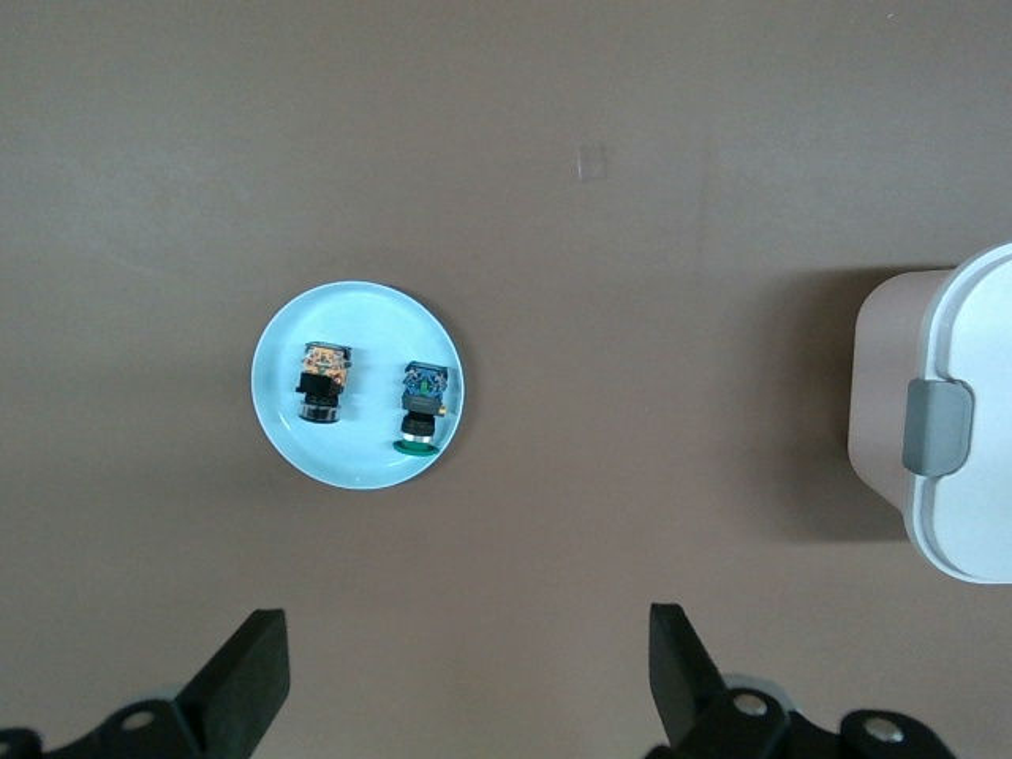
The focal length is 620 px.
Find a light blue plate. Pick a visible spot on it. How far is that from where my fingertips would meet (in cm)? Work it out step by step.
Where the fingertips would meet: at (472, 618), depth ≈ 16.4 cm
Light blue plate: at (388, 331), depth ≈ 53.8 cm
Ahead = object depth - fingertip depth = 53.8 - 16.4 = 37.4 cm
Right of the fingertips ≈ -9.7 cm
Down from the fingertips ≈ -11.1 cm
Straight-line distance = sqrt(ahead^2 + right^2 + down^2) = sqrt(37.4^2 + (-9.7)^2 + (-11.1)^2) = 40.2 cm
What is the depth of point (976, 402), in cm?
39.9
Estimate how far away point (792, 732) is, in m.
0.099
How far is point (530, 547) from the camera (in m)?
0.580
